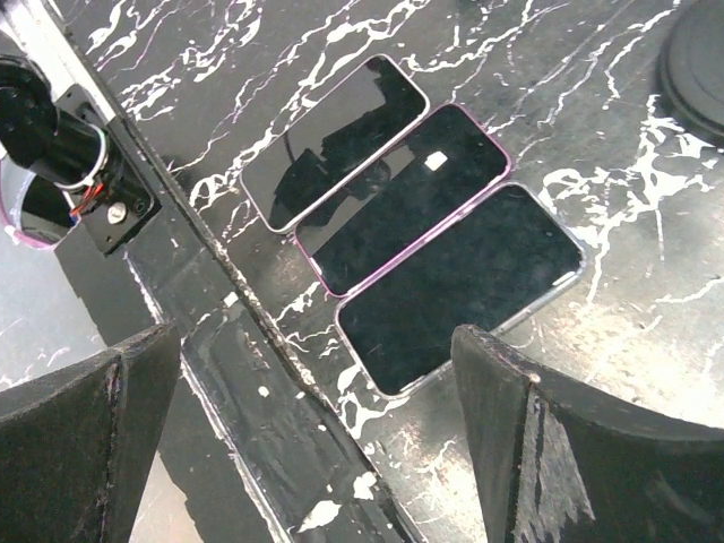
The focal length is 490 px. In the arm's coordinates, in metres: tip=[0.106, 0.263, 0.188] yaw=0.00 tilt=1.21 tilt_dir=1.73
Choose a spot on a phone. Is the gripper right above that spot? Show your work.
Phone: pixel (372, 108)
Spot straight below the gripper: (431, 380)
Gap right in the picture ~ -0.028 m
Gap up in the picture ~ 0.197 m
Picture right, in the arm's axes = (cos(yaw), sin(yaw)) = (cos(0.00), sin(0.00)) = (1.000, 0.000)
Picture up, in the arm's axes = (-sin(yaw), cos(yaw)) = (0.000, 1.000)
Move = gap right * picture right + gap up * picture up = -0.028 * (1.000, 0.000) + 0.197 * (0.000, 1.000) = (-0.028, 0.197) m
Goal = tip + move = (0.106, 0.263) + (-0.028, 0.197) = (0.078, 0.460) m
Distance to move = sqrt((-0.028)**2 + 0.197**2) = 0.199 m
Lined up (within 0.02 m)? 0.199 >= 0.02, so no
